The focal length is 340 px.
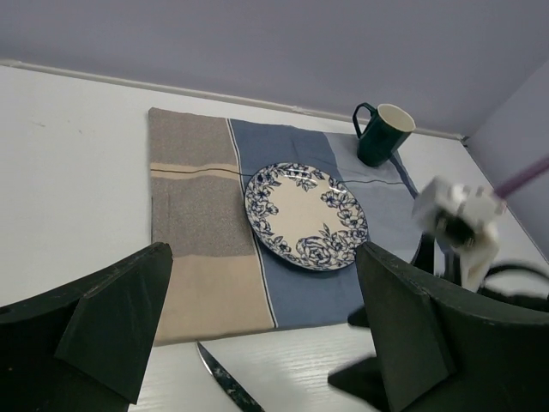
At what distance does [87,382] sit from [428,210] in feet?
0.653

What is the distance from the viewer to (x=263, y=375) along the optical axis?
0.392 m

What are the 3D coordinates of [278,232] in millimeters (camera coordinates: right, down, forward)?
(2, 33, 518)

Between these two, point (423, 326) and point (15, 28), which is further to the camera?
point (15, 28)

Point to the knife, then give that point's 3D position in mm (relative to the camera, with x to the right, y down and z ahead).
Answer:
[226, 386], at (-57, 196, 371)

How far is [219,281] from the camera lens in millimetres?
440

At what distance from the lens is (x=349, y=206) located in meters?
0.596

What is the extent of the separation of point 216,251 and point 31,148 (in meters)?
0.306

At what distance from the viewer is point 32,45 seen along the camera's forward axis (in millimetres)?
576

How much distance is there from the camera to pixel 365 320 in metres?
0.331

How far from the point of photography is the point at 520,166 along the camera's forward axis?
0.837 m

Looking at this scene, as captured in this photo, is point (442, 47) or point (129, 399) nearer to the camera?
point (129, 399)

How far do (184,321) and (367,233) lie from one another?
1.064 ft

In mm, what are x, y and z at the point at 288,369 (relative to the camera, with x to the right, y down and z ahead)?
(14, 192, 405)

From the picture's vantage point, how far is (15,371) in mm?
63

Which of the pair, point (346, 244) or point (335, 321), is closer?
point (335, 321)

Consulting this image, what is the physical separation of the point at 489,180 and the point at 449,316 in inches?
37.06

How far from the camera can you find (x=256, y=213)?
0.522 meters
